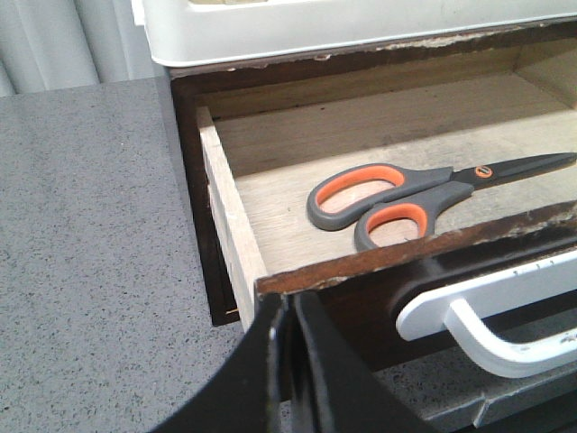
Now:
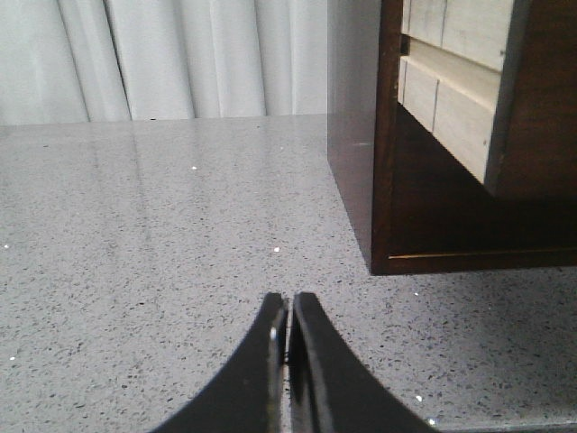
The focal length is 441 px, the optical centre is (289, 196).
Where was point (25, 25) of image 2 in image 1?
out of view
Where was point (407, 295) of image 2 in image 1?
hidden
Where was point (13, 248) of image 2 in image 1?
out of view
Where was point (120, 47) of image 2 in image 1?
out of view
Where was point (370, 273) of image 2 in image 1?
[213, 325]
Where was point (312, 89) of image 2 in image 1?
[146, 52]
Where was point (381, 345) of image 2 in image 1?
hidden
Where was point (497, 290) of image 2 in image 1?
hidden
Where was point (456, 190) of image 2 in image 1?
hidden
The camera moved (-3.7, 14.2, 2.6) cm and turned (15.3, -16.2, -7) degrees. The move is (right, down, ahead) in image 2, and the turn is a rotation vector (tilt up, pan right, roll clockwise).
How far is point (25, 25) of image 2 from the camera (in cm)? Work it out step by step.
Same point in image 1: out of view, so can't triangulate
Depth ≈ 71.1 cm
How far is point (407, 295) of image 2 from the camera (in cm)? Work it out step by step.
Same point in image 1: hidden, so can't triangulate
Depth ≈ 27.5 cm
